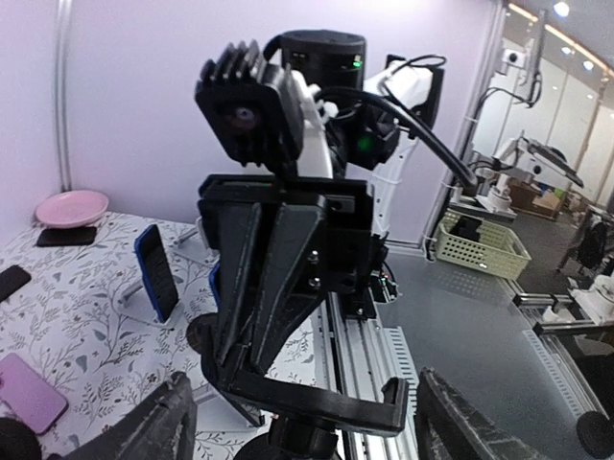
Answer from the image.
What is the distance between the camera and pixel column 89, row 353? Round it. 40 centimetres
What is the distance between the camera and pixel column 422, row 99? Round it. 44 centimetres
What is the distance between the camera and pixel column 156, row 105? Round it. 68 centimetres
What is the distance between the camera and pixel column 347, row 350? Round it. 52 centimetres
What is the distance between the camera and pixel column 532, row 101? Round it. 51 centimetres
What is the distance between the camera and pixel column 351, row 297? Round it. 62 centimetres
